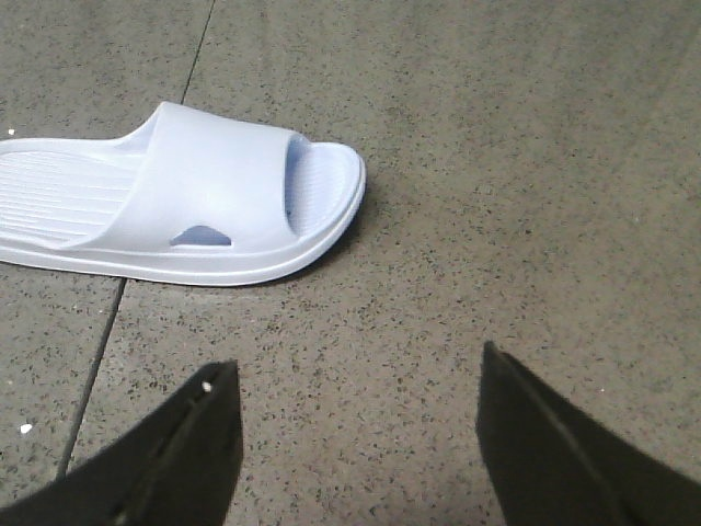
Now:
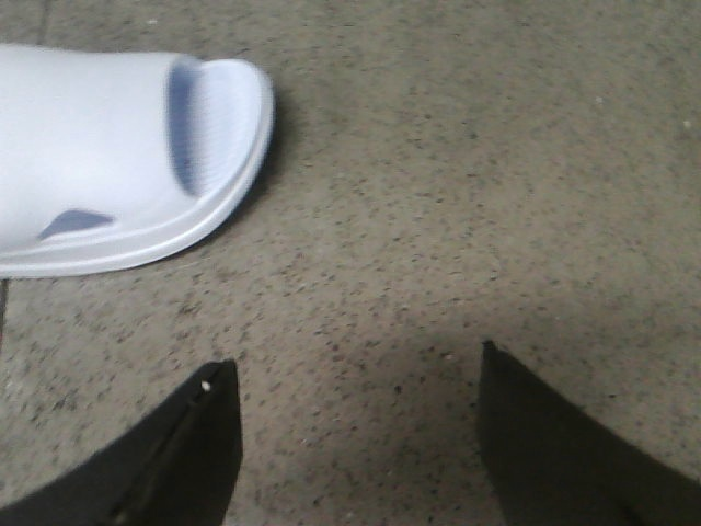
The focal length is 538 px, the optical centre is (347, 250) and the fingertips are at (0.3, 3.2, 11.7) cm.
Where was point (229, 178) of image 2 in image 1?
[325, 226]
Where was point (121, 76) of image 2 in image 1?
[252, 137]
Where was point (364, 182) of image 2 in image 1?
[432, 252]
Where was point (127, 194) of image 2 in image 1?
[245, 221]
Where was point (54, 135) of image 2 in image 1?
[199, 167]
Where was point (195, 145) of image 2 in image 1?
[299, 201]
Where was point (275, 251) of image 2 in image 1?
[353, 294]
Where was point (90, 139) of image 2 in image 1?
[225, 176]
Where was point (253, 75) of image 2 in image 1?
[351, 156]
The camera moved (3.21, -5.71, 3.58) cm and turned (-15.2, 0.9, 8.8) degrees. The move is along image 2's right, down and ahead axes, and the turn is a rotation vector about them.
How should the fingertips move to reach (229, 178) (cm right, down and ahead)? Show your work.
Match in image 1: (325, 226)
Lens distortion: small
Corrected for the turn = (325, 226) rotated by (15.2, -0.9, -8.8) degrees = (300, 83)
Disparity in y = 83 - 178 = -95 px
Pixels from centre = 83 - 250 = -167 px
Depth = (focal length × move down - pixels from centre × move ahead) / disparity = (538 × (-5.71) - (-167) × 3.58) / (-95) = (-3071.98 - (-597.86)) / (-95) = -2474.12 / (-95) = 26.0 cm
Right of the camera = (x - centre x) × depth / focal length = (229 - 347) × 26.0 / 538 = -5.7 cm
Down from the camera = (y - centre y) × depth / focal length = (178 - 250) × 26.0 / 538 = -3.5 cm
Offset = (right, down, depth) - fingertips = (-5.7, -3.5, 26.0) - (0.3, 3.2, 11.7) = (-6.0, -6.7, 14.3) cm
Would the fingertips close on that exact spot? no
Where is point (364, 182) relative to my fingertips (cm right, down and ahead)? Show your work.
Match in image 1: (432, 252)
Lens distortion: small
Corrected for the turn = (432, 252) rotated by (15.2, -0.9, -8.8) degrees = (414, 94)
Disparity in y = 94 - 182 = -88 px
Pixels from centre = 94 - 250 = -156 px
Depth = (focal length × move down - pixels from centre × move ahead) / disparity = (538 × (-5.71) - (-156) × 3.58) / (-88) = (-3071.98 - (-558.48)) / (-88) = -2513.5 / (-88) = 28.6 cm
Right of the camera = (x - centre x) × depth / focal length = (364 - 347) × 28.6 / 538 = 0.9 cm
Down from the camera = (y - centre y) × depth / focal length = (182 - 250) × 28.6 / 538 = -3.6 cm
Offset = (right, down, depth) - fingertips = (0.9, -3.6, 28.6) - (0.3, 3.2, 11.7) = (0.6, -6.8, 16.9) cm
Would the fingertips close on that exact spot? no
